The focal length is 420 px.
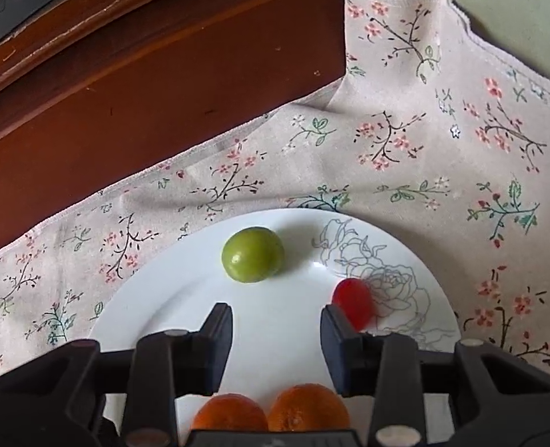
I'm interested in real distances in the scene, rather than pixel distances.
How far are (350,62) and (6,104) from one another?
0.262 m

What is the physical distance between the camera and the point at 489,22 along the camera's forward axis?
0.582 feet

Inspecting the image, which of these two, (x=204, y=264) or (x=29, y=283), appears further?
(x=29, y=283)

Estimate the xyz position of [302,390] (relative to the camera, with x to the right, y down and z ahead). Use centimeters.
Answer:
(1.1, 6.6, 15.9)

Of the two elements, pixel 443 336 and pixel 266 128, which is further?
pixel 266 128

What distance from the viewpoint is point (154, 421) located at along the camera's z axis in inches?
2.46

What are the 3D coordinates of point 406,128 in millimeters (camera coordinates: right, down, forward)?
(89, -64, 275)

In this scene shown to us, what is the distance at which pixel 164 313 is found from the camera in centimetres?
24.1

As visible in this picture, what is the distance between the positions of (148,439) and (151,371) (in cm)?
2.2

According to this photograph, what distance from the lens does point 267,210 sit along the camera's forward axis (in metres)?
0.256

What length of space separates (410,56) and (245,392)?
0.731 ft

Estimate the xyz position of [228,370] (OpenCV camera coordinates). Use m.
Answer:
(-0.023, 0.074, 0.206)

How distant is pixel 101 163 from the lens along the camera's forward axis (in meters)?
0.329

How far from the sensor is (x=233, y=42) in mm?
283

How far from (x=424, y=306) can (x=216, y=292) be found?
0.383ft

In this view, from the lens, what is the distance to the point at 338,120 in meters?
0.295

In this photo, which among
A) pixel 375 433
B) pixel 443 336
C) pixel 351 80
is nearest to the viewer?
pixel 375 433

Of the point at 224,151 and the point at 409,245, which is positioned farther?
the point at 224,151

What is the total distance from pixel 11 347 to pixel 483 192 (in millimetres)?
344

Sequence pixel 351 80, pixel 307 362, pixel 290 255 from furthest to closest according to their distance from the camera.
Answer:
1. pixel 351 80
2. pixel 290 255
3. pixel 307 362

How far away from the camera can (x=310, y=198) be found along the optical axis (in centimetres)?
25.9

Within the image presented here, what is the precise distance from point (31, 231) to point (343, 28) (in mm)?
324

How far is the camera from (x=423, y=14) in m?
0.223
